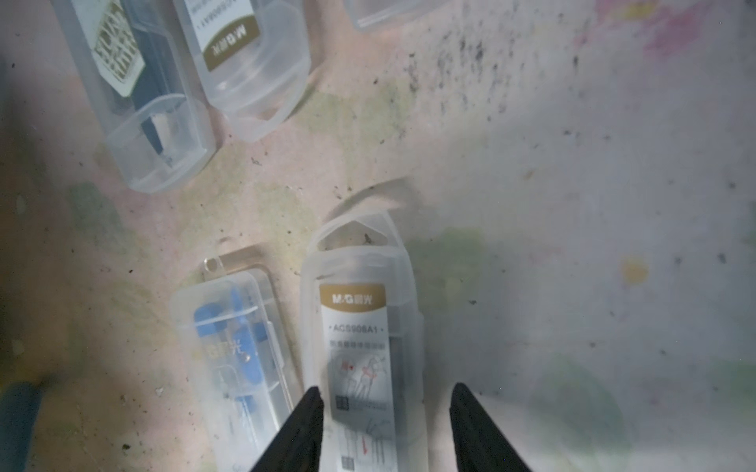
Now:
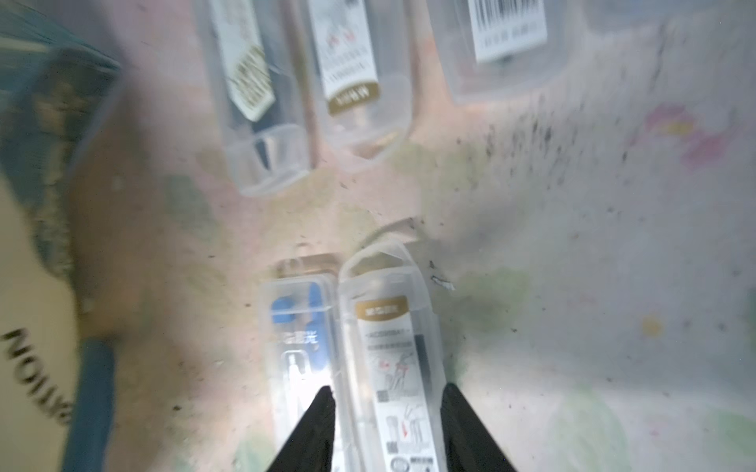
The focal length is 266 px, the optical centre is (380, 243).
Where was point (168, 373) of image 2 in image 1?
[111, 410]
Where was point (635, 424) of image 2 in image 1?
[629, 394]
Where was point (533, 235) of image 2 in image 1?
[478, 181]
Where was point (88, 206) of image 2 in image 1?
out of view
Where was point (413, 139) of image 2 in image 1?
[324, 89]
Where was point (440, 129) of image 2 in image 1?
[353, 70]
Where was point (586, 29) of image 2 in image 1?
out of view
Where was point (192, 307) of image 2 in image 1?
[121, 332]
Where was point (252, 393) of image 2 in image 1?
[200, 419]
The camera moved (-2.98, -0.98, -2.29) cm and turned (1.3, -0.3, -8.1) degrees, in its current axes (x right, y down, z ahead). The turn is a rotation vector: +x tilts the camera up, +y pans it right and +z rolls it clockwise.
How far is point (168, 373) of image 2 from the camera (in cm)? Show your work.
Same point in image 1: (111, 410)
Lens distortion: small, but non-square pixels can throw off triangulation
Estimated depth ≈ 18.8 cm
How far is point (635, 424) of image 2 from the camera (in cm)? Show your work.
Same point in image 1: (629, 394)
Lens distortion: small, but non-square pixels can throw off triangulation
Estimated depth ≈ 11.2 cm
